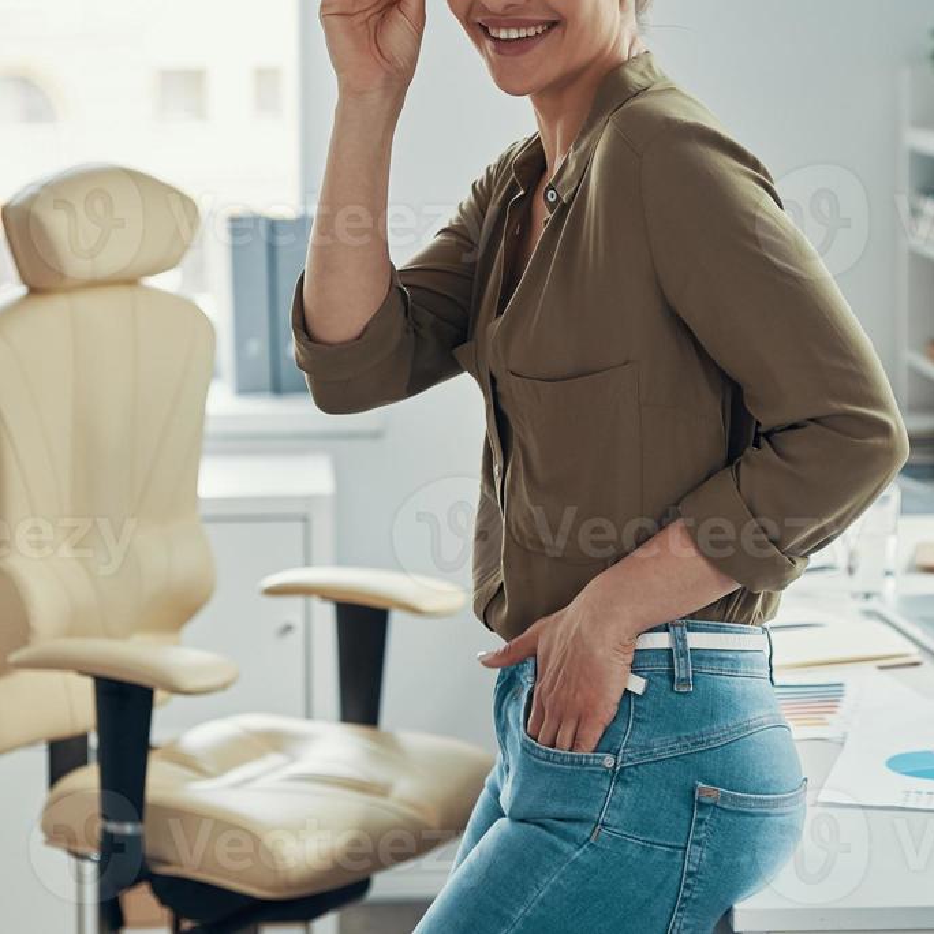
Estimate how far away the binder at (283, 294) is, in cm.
323.2
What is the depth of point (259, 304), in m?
3.271
